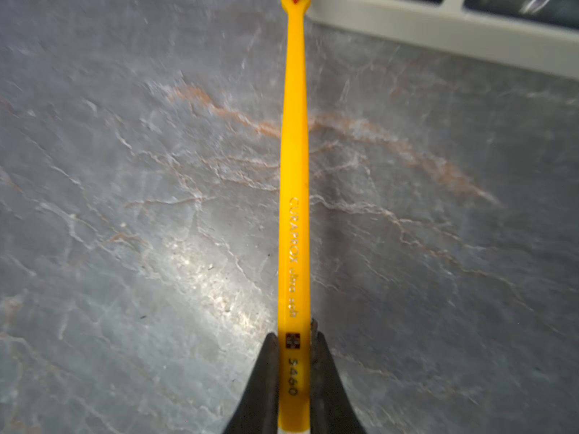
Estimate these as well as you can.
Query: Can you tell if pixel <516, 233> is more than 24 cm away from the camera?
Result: no
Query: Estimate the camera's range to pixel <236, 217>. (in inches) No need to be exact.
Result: 5 in
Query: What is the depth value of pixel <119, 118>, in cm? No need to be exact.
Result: 14 cm
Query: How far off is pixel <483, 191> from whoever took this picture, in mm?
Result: 114 mm
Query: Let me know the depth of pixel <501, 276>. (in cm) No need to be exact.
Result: 11 cm
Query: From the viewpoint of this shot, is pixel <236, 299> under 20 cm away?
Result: yes
